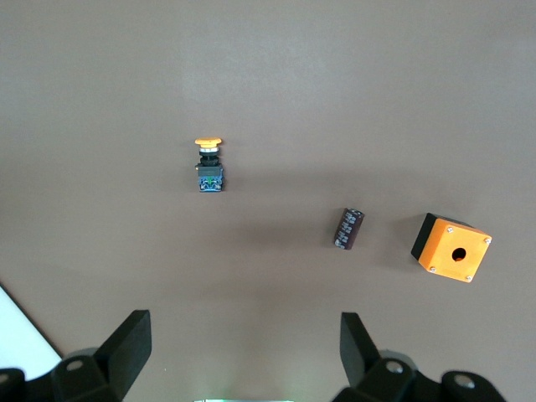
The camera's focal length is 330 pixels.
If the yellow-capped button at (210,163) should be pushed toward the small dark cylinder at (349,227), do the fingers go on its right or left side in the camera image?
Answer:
Left.
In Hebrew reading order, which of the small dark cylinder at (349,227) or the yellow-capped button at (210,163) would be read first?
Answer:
The small dark cylinder.
